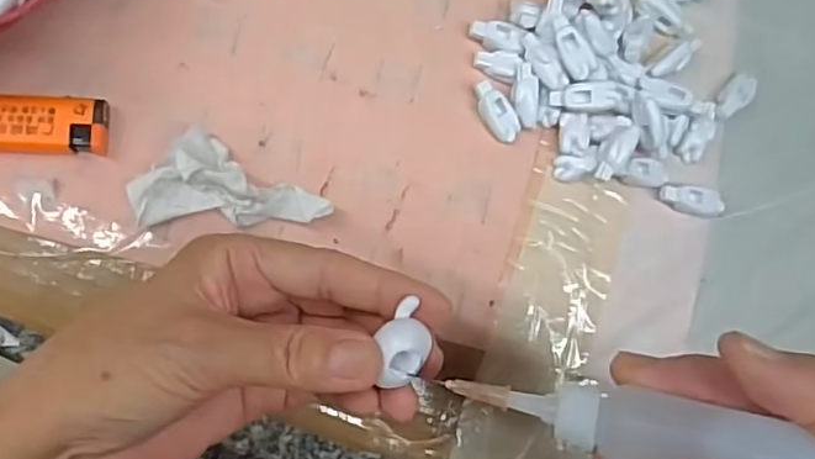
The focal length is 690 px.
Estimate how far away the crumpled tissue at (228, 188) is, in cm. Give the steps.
Edge pixels: (129, 203), (331, 204)
Actual size: about 8.4 cm
Size in pixels = sqrt((331 - 129)^2 + (204 - 203)^2) = 202 px
Distance = focal length * actual size / size in pixels = 690 * 8.4 / 202 = 28.7 cm
